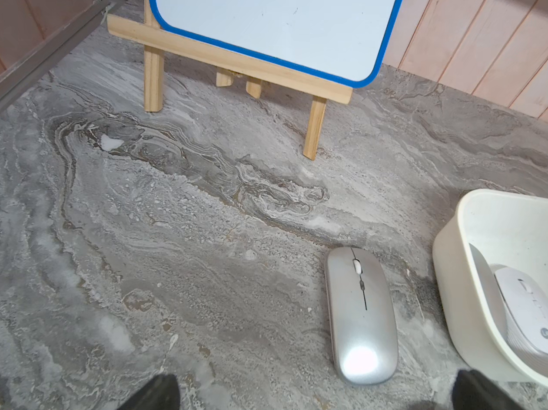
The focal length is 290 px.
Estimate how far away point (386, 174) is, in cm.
35.7
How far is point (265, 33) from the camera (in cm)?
26.3
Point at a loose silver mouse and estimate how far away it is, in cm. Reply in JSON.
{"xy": [360, 315], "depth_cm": 23.4}
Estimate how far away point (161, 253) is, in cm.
24.8
